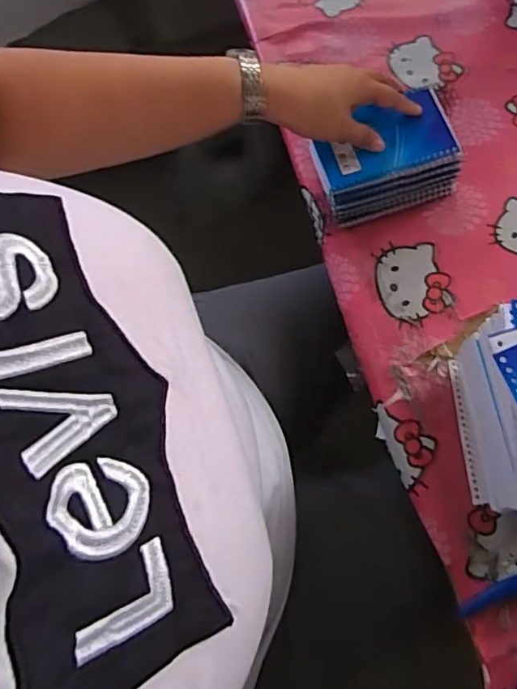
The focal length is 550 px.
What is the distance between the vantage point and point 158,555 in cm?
23.6

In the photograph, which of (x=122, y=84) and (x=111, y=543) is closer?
(x=111, y=543)

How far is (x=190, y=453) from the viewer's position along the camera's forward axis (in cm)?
26.3

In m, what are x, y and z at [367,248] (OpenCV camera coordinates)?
(0.117, -0.102, 0.551)

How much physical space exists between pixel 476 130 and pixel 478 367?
12.28 inches

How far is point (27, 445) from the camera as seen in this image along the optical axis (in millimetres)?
226

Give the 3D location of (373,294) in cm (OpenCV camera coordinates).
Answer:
(12.0, -5.4, 54.0)

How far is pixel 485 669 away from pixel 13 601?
39.8 cm

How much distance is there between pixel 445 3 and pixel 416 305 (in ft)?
1.32

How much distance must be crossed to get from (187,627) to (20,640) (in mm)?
62

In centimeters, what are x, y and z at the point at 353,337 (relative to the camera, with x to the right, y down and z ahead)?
(10.0, -1.1, 54.4)

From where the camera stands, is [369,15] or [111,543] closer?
[111,543]

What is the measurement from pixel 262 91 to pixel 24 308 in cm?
28.0

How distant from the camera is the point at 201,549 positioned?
24.9 cm

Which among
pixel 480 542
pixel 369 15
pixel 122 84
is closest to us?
pixel 122 84

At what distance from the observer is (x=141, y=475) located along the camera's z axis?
24.3 cm

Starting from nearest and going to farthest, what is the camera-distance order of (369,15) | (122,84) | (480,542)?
(122,84)
(480,542)
(369,15)

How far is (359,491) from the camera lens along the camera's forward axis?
556mm

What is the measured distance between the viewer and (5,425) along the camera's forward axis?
224mm

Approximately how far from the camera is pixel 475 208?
539 millimetres

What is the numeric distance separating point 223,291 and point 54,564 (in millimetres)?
458

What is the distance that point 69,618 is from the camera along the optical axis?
20.9 cm
